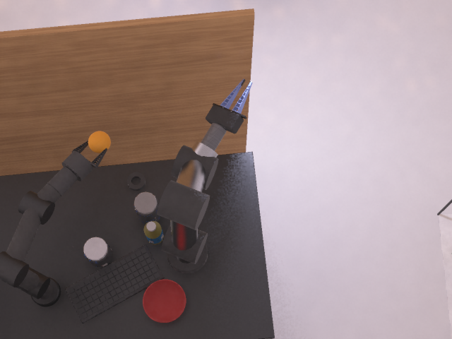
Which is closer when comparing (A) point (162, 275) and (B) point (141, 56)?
(B) point (141, 56)

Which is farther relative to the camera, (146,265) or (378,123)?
(378,123)

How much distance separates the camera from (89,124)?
2.826 metres

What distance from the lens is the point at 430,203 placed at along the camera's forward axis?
3.336 metres

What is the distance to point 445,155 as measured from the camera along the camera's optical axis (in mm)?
3404

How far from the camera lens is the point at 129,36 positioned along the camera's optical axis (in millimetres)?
2225

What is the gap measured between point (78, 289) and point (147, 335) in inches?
10.75

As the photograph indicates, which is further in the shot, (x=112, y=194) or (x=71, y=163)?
(x=112, y=194)

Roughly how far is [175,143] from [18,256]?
1116 millimetres

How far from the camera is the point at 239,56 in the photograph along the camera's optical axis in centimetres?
242.2

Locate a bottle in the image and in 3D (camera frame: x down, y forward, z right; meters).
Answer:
[153,232], at (0.203, 2.467, -0.232)

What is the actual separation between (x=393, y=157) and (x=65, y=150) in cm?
142.2

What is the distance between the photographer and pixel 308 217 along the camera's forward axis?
3317 mm

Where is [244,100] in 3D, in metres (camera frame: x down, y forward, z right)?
(-0.213, 2.381, 0.058)

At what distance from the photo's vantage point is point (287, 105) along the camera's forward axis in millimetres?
3481

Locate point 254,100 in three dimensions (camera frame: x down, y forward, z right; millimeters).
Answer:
(-313, 3489, 130)

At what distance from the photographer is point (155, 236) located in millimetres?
2481

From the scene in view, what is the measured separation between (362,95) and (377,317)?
99.9 centimetres
